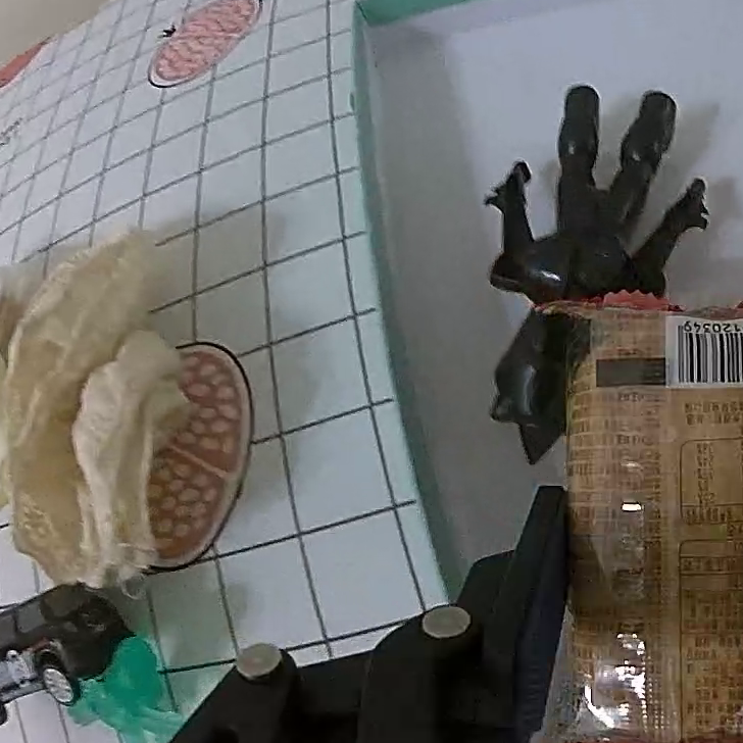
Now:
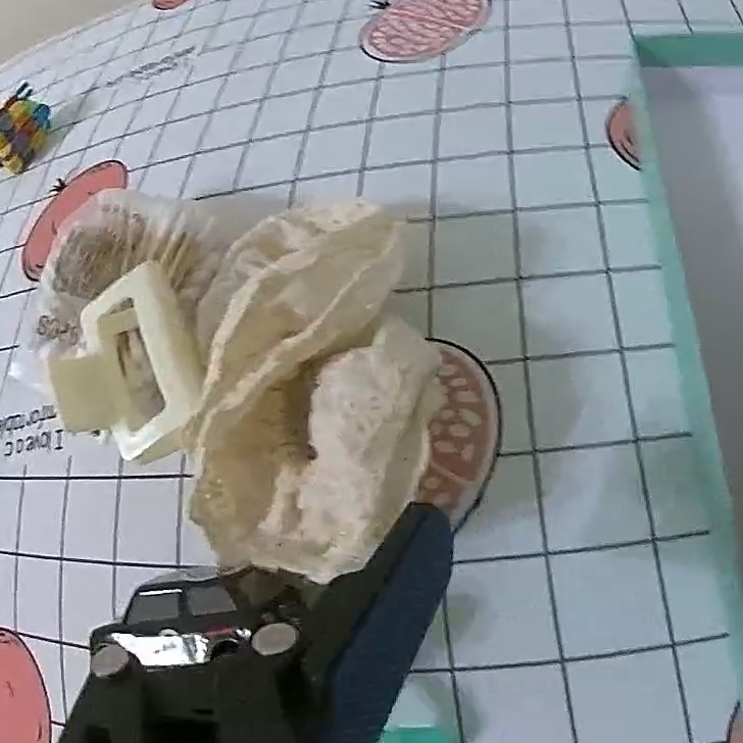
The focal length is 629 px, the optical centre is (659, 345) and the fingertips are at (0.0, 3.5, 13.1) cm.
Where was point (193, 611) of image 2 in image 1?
[22, 631]
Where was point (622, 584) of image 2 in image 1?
[369, 555]
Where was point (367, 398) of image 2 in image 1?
[106, 411]
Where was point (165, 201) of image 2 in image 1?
out of view
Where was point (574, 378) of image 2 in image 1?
[312, 354]
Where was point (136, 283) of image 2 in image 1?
out of view
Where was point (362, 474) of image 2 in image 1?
[99, 481]
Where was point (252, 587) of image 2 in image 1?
[56, 601]
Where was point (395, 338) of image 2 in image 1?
[134, 350]
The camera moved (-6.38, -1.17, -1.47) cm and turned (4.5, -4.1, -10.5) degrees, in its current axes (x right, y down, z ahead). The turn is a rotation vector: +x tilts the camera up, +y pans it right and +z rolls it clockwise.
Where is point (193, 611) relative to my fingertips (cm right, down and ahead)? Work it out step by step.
In image 1: (22, 631)
Lens distortion: too large to triangulate
Estimated depth ≈ 10.6 cm
Right of the camera ≈ -10.8 cm
Down from the camera ≈ 6.2 cm
From the fingertips = (right, down, depth) - fingertips = (-10.8, 6.2, 10.6) - (0.0, 3.5, 13.1) = (-10.8, 2.7, -2.5) cm
Would closing now pinch that exact spot? no
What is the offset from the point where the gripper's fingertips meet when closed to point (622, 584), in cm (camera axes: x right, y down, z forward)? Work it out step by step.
In image 1: (369, 555)
Lens distortion: too large to triangulate
Estimated depth ≈ 15.8 cm
Right of the camera ≈ -1.0 cm
Down from the camera ≈ 6.3 cm
From the fingertips = (right, down, depth) - fingertips = (-1.0, 6.3, 15.8) - (0.0, 3.5, 13.1) = (-1.0, 2.8, 2.7) cm
Would closing now pinch that exact spot? no
